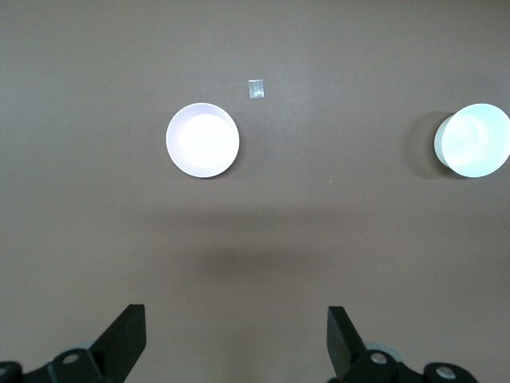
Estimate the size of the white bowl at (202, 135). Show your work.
True size ≈ 12.5 cm
Edges: (176, 113), (229, 166)
Apparent size = √((229 − 176)² + (166 − 113)²) = 75 px
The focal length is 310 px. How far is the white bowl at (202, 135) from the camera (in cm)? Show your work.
Distance from the camera = focal length × true size / apparent size = 310 × 12.5 / 75 = 51.7 cm
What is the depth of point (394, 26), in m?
0.510
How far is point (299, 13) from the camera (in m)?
0.507
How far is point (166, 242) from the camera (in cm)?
57.1
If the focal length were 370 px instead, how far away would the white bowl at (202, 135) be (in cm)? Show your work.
Distance from the camera = focal length × true size / apparent size = 370 × 12.5 / 75 = 61.7 cm
